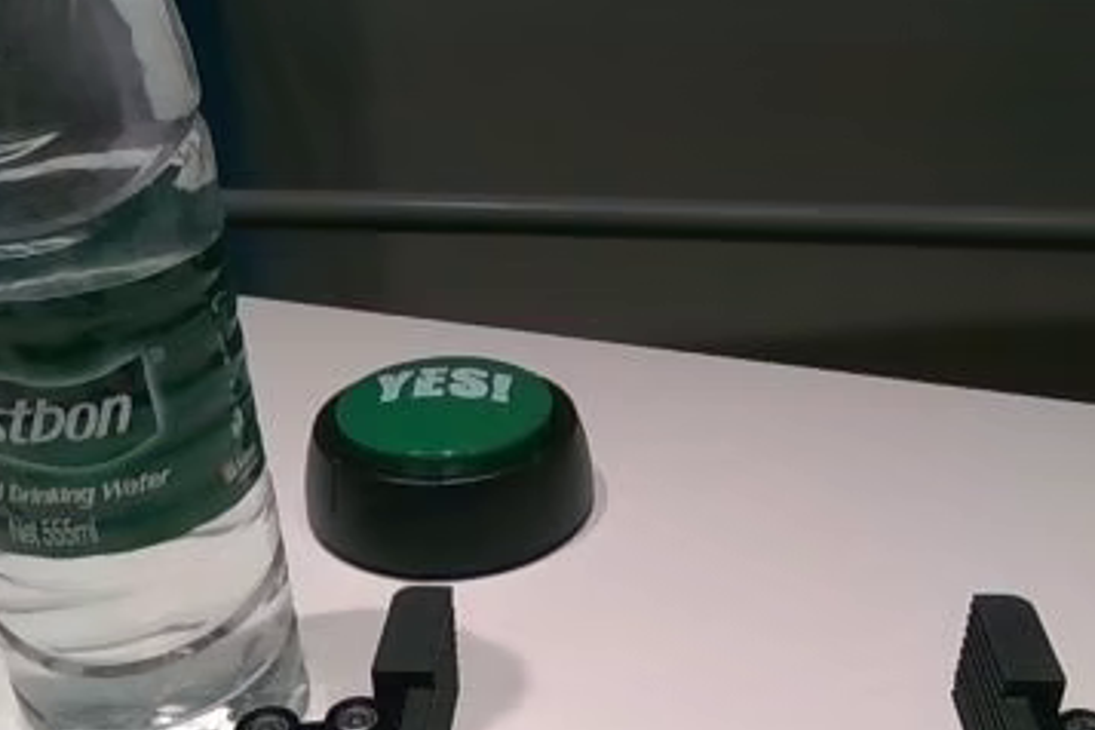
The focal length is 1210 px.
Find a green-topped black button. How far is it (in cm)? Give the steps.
Pixel: (449, 461)
Edge pixels: (308, 467), (590, 467)
Apparent span = 590 - 308 = 282 px
Real span: about 8.3 cm
Depth = focal length * real span / apparent span = 1210 * 8.3 / 282 = 35.6 cm
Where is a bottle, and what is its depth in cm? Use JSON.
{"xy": [4, 87], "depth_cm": 19.0}
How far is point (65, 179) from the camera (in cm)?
20.0
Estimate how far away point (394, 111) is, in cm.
91.2
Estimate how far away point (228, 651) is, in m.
0.26
